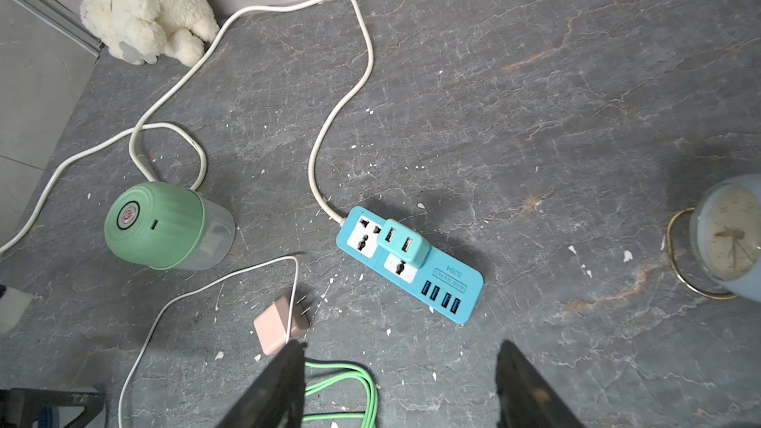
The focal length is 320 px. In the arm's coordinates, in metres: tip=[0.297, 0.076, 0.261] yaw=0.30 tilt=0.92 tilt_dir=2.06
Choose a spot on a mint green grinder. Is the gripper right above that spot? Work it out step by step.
Mint green grinder: at (165, 228)
Going straight down, the gripper lands at: (464, 338)
Error right in the image: about -0.291 m
Error up in the image: about 0.093 m
Image right, in the arm's axes = (cos(yaw), sin(yaw)) = (cos(0.30), sin(0.30)) = (0.955, 0.296)
Image up, in the arm's axes = (-sin(yaw), cos(yaw)) = (-0.296, 0.955)
Move = error right * image right + error up * image up = -0.291 * (0.955, 0.296) + 0.093 * (-0.296, 0.955) = (-0.305, 0.003) m
New position = tip + move = (0.297, 0.076) + (-0.305, 0.003) = (-0.008, 0.079) m
Distance to move = sqrt((-0.305)^2 + 0.003^2) = 0.305 m
Lined up (within 0.02 m)? 0.305 >= 0.02, so no
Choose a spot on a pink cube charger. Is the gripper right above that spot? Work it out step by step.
Pink cube charger: at (269, 323)
Going straight down, the gripper lands at: (464, 338)
Error right in the image: about -0.204 m
Error up in the image: about 0.012 m
Image right, in the arm's axes = (cos(yaw), sin(yaw)) = (cos(0.30), sin(0.30)) = (0.955, 0.296)
Image up, in the arm's axes = (-sin(yaw), cos(yaw)) = (-0.296, 0.955)
Move = error right * image right + error up * image up = -0.204 * (0.955, 0.296) + 0.012 * (-0.296, 0.955) = (-0.198, -0.049) m
New position = tip + move = (0.297, 0.076) + (-0.198, -0.049) = (0.099, 0.027) m
Distance to move = sqrt((-0.198)^2 + (-0.049)^2) = 0.204 m
Lined up (within 0.02 m)? 0.204 >= 0.02, so no
